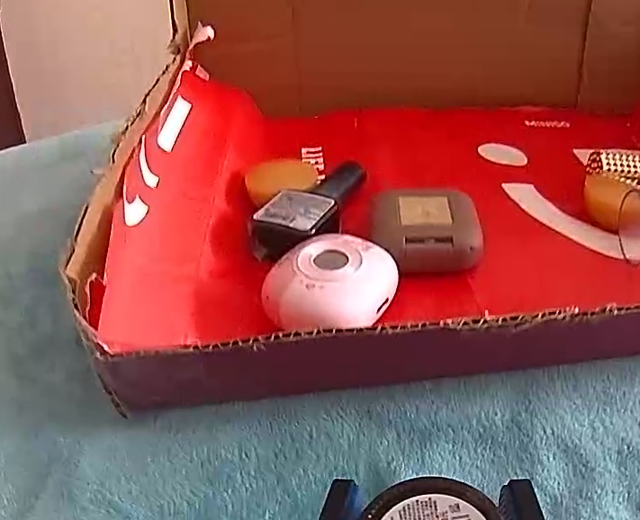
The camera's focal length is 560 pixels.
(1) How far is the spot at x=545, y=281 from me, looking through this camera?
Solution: 23.3 centimeters
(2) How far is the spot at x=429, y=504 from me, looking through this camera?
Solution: 9.6 centimeters
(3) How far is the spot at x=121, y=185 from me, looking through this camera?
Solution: 21.2 centimeters
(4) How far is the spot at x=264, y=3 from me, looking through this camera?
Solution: 34.8 centimeters
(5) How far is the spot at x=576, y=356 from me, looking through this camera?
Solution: 19.1 centimeters
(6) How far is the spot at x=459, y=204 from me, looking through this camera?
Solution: 24.8 centimeters
